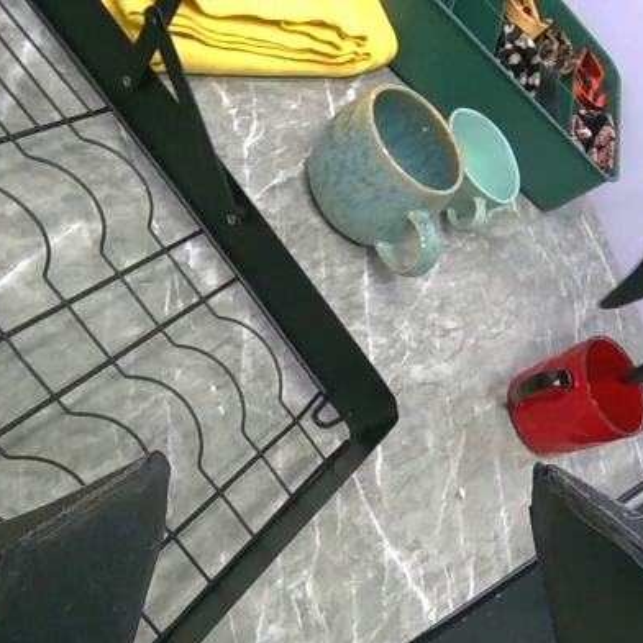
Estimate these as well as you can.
What direction, left or right, puts the gripper in line with the red cup? Answer: right
Lateral offset direction of the yellow cloth located at (x=223, y=36) relative to the TCP: left or right? Answer: left
How far ahead along the tool axis is the red cup from the TCP? Answer: 246 millimetres
What is the depth gap between the gripper fingertips and the yellow cloth located at (x=223, y=36), along the approach direction only? Answer: 416 millimetres
